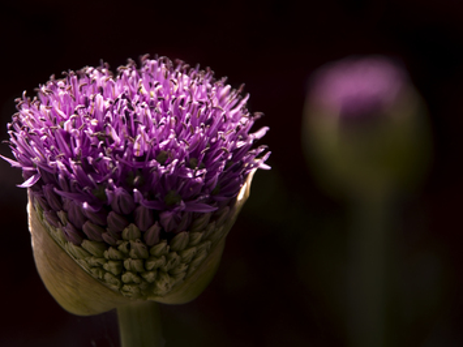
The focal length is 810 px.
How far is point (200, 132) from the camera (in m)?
0.23
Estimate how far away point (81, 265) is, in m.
0.24
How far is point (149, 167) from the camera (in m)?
0.23
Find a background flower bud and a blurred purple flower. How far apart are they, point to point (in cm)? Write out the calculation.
Background flower bud: at (365, 128), depth ≈ 30.0 cm
Blurred purple flower: at (359, 88), depth ≈ 31.7 cm
Offset across the image ≈ 1.6 cm
Depth offset = 31.7 - 30.0 = 1.7 cm
Total distance = sqrt(offset across the image^2 + depth offset^2) = sqrt(1.6^2 + 1.7^2) = 2.3 cm
